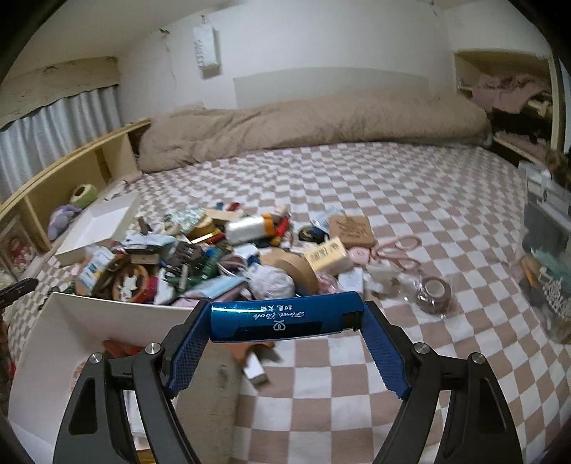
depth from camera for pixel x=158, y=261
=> 0.368 m.
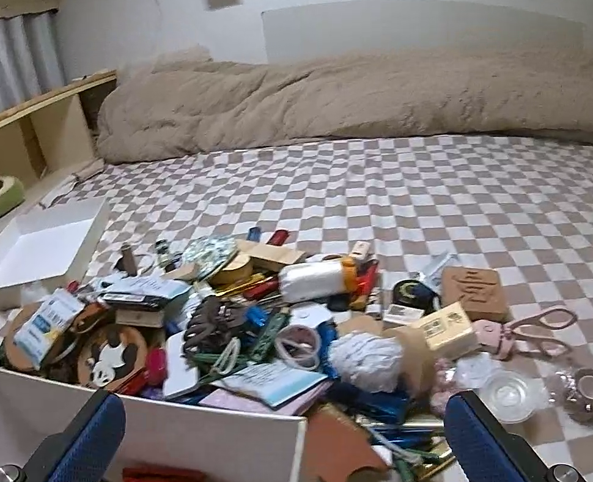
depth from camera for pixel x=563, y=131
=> 0.824 m.
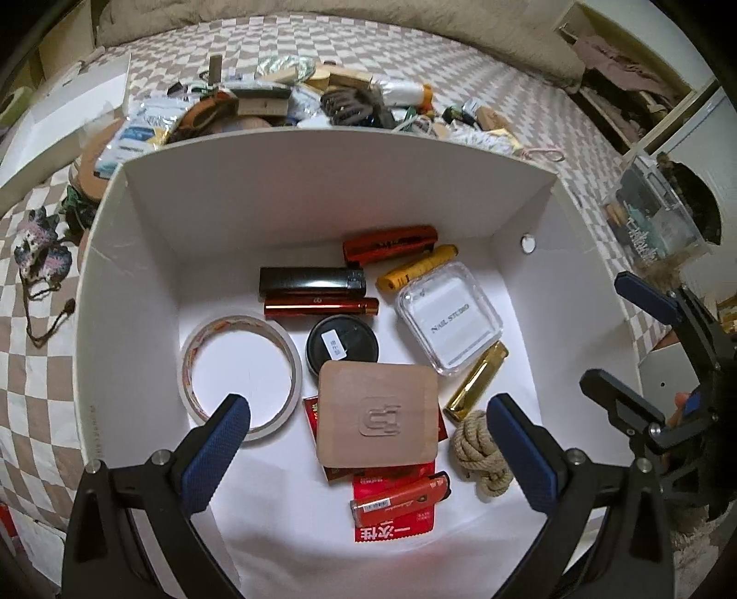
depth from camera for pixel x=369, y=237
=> 0.222 m.
